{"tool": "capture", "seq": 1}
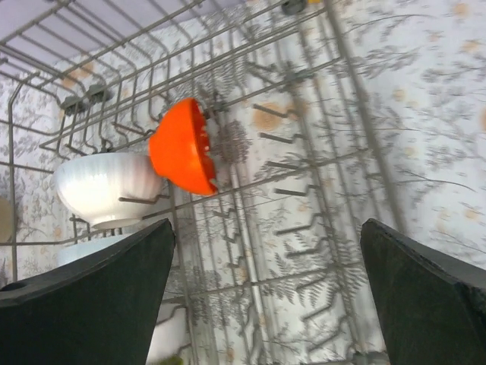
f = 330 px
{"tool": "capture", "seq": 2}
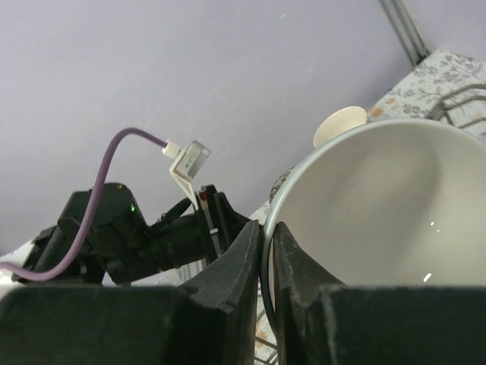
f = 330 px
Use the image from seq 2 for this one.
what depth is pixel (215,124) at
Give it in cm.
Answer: The camera is 73.8 centimeters from pixel (215,124).
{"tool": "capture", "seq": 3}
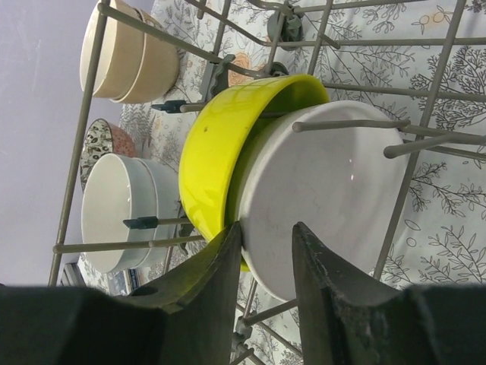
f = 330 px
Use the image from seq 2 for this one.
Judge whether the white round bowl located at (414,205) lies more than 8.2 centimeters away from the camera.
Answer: yep
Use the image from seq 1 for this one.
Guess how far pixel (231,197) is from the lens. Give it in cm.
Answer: 43.1 centimeters or so.
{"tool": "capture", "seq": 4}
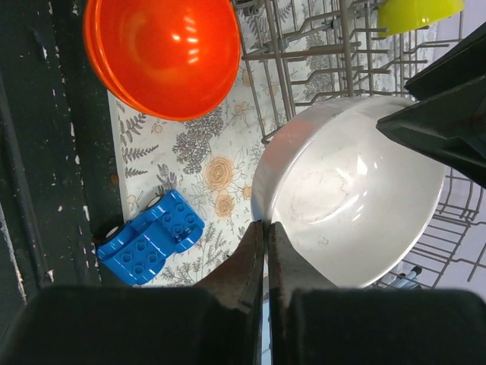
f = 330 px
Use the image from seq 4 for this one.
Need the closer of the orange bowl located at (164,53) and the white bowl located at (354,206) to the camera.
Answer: Going with the white bowl.
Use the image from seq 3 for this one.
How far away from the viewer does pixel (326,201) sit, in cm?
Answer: 18.3 centimeters.
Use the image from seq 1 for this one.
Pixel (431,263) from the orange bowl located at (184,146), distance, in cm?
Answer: Somewhere around 28.0 centimeters.
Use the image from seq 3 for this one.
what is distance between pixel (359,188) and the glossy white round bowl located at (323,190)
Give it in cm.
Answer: About 2.5 centimeters.
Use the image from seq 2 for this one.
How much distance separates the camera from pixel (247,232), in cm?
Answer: That's 12.2 centimeters.
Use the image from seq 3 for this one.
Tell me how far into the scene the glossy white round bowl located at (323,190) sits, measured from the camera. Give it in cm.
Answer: It's about 17.9 centimeters away.
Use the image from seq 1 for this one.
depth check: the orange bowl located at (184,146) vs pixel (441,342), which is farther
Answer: The orange bowl located at (184,146) is further away.
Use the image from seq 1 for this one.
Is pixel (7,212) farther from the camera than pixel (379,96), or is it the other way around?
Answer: Pixel (7,212) is more distant.
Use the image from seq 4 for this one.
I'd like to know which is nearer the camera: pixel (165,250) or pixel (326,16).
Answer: I'd say pixel (165,250).
